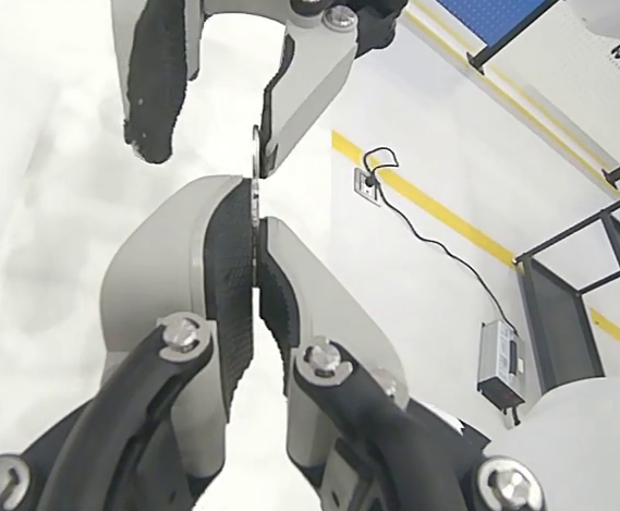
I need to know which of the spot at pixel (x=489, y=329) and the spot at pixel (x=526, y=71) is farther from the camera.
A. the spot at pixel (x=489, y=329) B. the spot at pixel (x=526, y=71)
B
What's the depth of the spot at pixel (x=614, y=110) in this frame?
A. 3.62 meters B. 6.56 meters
A
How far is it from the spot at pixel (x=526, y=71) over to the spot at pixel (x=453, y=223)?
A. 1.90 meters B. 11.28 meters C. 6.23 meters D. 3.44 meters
A
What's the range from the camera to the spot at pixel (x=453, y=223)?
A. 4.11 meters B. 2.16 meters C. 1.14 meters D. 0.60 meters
B
